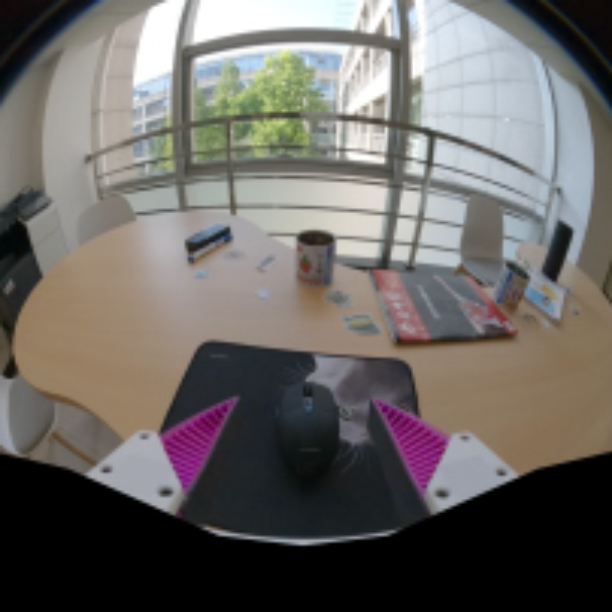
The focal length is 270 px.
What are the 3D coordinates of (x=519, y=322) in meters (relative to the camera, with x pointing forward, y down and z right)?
(0.426, 0.036, 0.459)

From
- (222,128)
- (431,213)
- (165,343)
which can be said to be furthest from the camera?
(431,213)

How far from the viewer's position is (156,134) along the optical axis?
138.3cm

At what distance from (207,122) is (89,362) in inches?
66.60

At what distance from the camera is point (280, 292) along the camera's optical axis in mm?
480

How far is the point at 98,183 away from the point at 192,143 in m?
1.00

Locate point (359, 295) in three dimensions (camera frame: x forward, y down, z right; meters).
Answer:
(0.479, -0.019, 0.097)

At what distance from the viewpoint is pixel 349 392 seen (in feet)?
1.03

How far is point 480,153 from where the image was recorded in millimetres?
1312

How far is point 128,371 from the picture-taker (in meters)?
0.32

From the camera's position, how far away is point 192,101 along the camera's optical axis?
1300 mm

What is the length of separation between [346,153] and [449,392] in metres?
1.63

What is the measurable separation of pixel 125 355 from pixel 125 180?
2.12 meters

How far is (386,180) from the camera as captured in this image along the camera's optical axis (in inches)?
62.09

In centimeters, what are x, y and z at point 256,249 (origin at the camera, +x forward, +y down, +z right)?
(61.6, -13.4, -11.9)

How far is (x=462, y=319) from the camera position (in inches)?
16.62

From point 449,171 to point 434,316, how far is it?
5.303 feet

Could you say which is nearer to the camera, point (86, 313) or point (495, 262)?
point (86, 313)

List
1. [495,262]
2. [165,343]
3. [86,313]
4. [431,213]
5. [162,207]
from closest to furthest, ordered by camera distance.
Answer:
[165,343] → [86,313] → [495,262] → [431,213] → [162,207]

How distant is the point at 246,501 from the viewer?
0.661 ft

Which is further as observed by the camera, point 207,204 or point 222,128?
point 207,204

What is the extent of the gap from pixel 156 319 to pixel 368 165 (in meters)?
1.63

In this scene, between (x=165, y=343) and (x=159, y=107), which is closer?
(x=165, y=343)
